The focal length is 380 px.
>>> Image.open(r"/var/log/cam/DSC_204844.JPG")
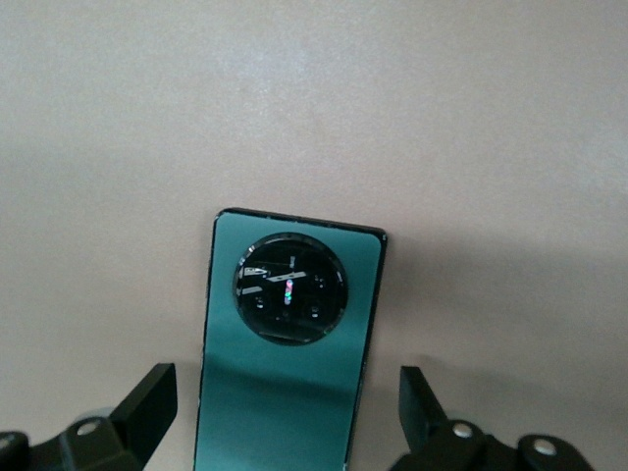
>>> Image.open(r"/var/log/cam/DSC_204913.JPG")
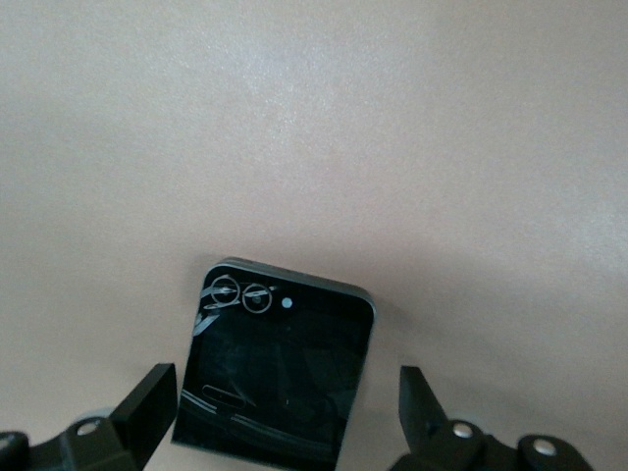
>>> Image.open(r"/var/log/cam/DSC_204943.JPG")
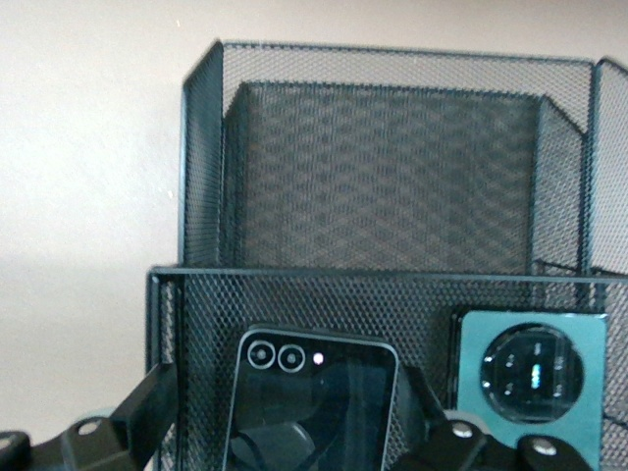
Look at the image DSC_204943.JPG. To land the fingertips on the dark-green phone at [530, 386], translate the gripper 108 mm to the right, 9 mm down and 5 mm forward.
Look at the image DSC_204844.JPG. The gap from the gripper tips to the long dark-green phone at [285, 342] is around 15 mm.
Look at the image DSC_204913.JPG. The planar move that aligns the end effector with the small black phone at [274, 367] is 7 mm to the left and 7 mm up.
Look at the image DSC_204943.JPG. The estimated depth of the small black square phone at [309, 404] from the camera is 169 mm.
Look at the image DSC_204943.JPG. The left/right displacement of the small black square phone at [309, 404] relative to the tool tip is 8 mm to the right.
